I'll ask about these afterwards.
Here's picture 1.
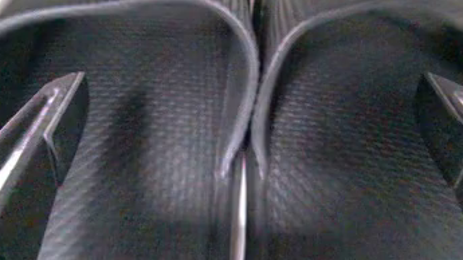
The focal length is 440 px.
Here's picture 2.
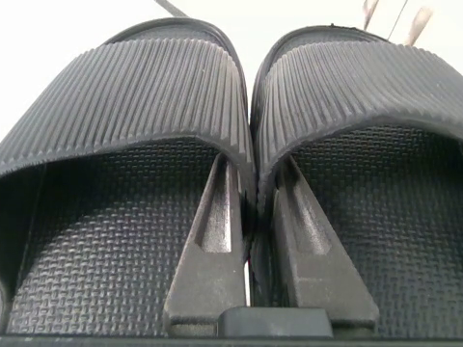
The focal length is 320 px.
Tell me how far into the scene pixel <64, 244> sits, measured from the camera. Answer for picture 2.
Roughly 0.098 metres.
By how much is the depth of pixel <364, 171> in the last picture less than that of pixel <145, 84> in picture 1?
0.050 metres.
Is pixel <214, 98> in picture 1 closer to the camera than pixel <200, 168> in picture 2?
No.
